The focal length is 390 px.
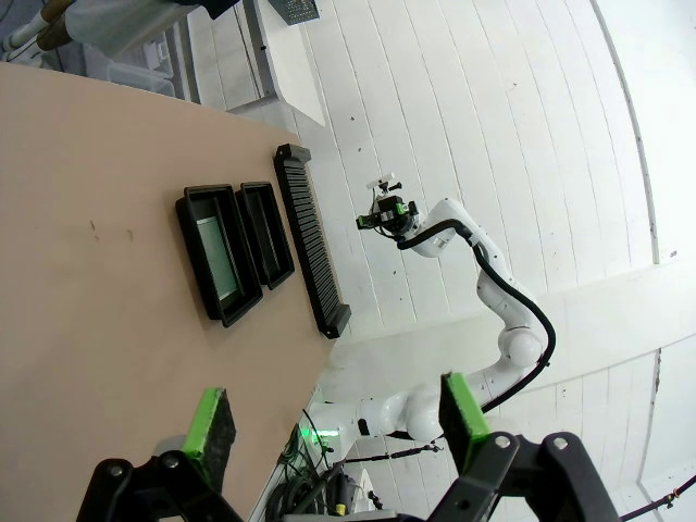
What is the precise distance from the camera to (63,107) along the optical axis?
0.29 meters

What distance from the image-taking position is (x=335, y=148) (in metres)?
2.05

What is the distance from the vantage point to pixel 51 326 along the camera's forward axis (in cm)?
25.9

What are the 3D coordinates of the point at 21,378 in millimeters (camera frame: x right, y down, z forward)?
(-247, 85, 215)

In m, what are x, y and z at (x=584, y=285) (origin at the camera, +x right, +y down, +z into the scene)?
(1.346, 0.107, 1.956)

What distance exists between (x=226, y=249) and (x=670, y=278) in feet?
8.00

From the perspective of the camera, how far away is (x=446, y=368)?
2062 millimetres

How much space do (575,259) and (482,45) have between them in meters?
1.29

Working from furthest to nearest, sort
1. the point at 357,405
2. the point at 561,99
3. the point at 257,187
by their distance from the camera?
1. the point at 561,99
2. the point at 357,405
3. the point at 257,187

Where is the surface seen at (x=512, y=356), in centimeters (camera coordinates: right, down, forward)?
(42.1, 22.8, 92.7)

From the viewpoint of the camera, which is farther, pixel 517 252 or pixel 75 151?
pixel 517 252

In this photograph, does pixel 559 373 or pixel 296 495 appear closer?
pixel 296 495

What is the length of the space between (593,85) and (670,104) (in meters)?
0.58

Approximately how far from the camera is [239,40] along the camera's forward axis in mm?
1995

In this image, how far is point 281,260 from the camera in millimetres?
760

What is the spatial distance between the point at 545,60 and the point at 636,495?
3.19m

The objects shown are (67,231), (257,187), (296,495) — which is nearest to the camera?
(67,231)

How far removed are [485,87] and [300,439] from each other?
187.1cm

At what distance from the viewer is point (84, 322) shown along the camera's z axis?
0.972ft

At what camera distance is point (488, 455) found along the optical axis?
0.295ft

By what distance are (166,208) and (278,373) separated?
355 mm

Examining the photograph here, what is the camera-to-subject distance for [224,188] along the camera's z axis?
564 mm
